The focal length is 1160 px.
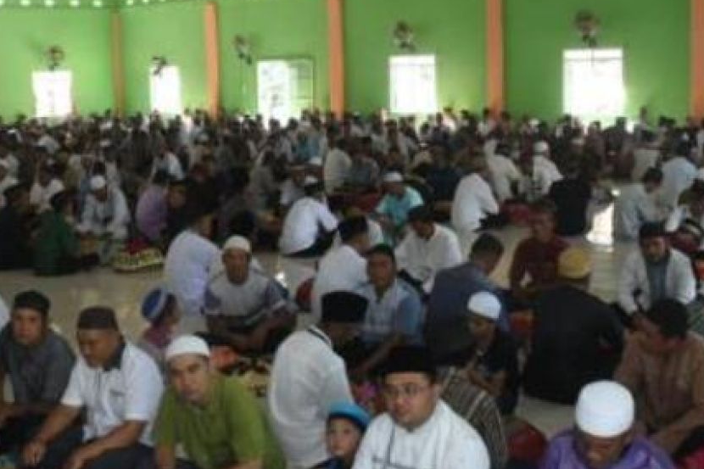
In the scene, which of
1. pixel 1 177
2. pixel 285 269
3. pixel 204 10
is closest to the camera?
pixel 285 269

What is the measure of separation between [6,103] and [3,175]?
15324mm

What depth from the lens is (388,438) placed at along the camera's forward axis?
4.43 metres

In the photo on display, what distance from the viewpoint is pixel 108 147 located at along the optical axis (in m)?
18.1

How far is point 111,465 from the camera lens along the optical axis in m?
5.60

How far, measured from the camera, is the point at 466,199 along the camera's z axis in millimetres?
12688

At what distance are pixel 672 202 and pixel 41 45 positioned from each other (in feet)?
69.0

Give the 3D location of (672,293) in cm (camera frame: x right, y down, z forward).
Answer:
(210, 39, 766)

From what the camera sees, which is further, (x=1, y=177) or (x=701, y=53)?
(x=701, y=53)

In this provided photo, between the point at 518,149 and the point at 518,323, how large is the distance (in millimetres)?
9265

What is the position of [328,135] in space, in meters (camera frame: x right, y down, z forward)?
(-0.39, -1.65, 19.32)

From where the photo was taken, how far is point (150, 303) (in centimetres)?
687

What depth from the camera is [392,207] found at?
11.4m

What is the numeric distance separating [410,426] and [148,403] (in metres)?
1.76

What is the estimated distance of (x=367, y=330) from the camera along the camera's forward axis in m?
7.57

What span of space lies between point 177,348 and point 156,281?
21.8ft

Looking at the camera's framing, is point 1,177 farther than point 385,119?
No

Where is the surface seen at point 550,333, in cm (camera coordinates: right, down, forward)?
(119, 60, 698)

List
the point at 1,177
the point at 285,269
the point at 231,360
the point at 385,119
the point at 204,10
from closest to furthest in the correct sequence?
the point at 231,360 < the point at 285,269 < the point at 1,177 < the point at 385,119 < the point at 204,10

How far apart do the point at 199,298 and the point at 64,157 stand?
7.83m

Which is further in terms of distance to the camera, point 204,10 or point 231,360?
point 204,10

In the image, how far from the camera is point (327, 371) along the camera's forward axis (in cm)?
592

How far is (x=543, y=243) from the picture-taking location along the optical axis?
861cm
